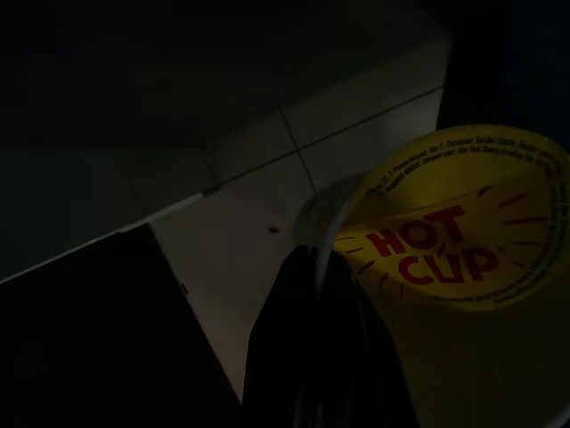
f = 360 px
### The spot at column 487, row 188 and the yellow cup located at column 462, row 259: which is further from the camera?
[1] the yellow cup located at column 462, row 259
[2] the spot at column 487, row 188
1

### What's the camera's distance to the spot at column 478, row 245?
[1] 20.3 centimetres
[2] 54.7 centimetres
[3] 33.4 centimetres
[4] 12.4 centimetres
4

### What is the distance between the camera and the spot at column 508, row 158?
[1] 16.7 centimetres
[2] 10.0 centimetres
2

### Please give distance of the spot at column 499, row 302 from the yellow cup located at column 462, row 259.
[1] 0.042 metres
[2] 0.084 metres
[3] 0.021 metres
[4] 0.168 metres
3

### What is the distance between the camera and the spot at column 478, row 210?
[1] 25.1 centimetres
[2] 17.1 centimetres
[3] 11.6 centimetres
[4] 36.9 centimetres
3

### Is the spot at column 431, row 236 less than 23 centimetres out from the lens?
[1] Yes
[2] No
1

